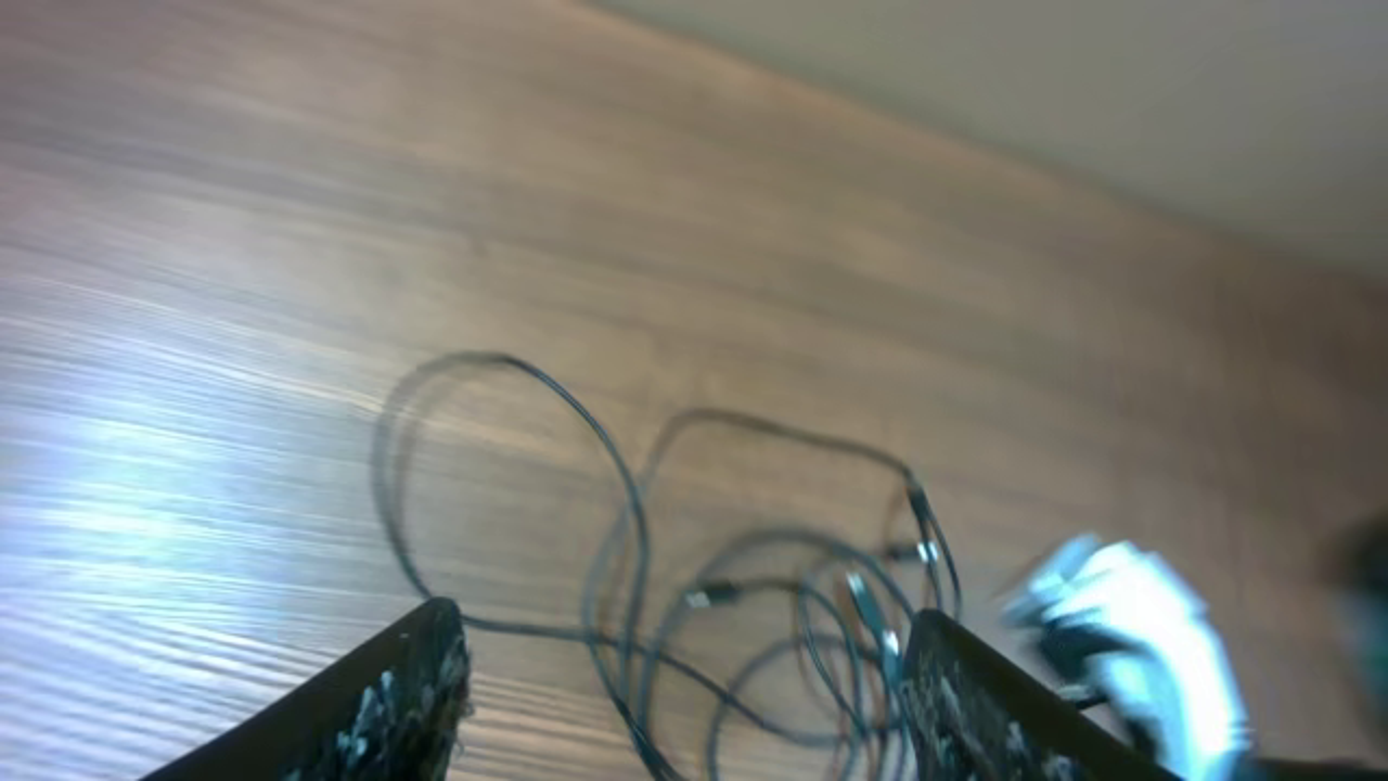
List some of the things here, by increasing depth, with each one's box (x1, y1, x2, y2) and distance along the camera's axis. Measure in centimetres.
- white and black object: [1004, 536, 1251, 781]; 21.4 cm
- black cable: [371, 351, 961, 779]; 38.2 cm

